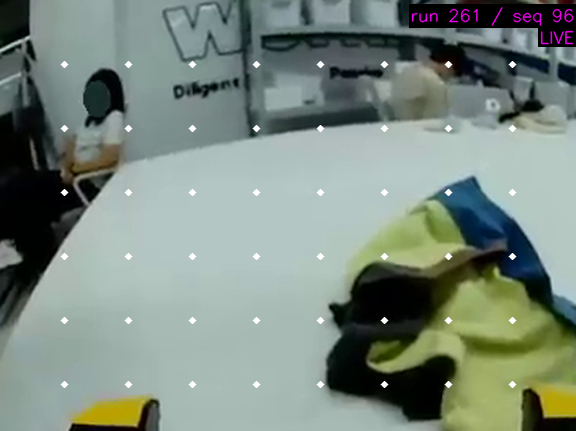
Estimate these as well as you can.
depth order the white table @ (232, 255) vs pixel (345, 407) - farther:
The white table @ (232, 255)
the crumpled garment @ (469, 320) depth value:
25.1cm
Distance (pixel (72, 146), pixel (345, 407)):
213.7cm
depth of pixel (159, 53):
232.3cm
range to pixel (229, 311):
33.4cm
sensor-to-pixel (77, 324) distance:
33.0cm
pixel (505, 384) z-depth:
19.8cm
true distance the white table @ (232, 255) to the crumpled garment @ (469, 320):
28.9cm
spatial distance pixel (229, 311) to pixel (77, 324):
18.6cm
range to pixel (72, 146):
177.5cm
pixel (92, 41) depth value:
189.5cm
